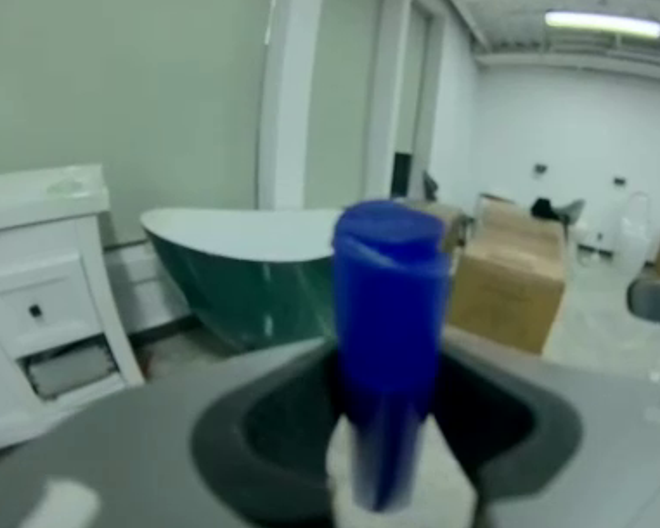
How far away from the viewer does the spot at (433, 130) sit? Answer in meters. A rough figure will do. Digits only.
2.31

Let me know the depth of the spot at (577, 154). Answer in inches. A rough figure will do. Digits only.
89

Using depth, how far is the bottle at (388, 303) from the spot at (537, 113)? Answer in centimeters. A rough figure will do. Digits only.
414

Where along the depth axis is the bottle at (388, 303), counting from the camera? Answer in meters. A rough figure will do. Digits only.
0.06

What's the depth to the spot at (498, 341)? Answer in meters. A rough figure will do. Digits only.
1.23

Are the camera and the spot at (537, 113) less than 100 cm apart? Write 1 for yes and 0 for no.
0

